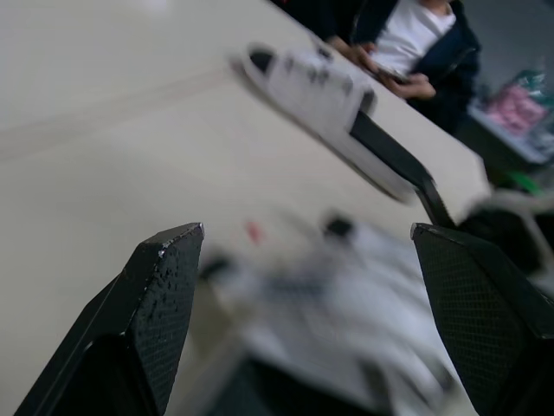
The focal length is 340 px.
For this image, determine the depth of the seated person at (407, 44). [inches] 42.2 inches
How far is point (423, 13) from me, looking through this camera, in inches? 42.3 inches
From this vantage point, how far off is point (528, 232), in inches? 7.4 inches
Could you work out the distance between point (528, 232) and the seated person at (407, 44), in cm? 106.6 centimeters
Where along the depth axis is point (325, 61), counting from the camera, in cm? 37.2 centimeters
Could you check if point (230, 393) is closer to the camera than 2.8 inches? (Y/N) N
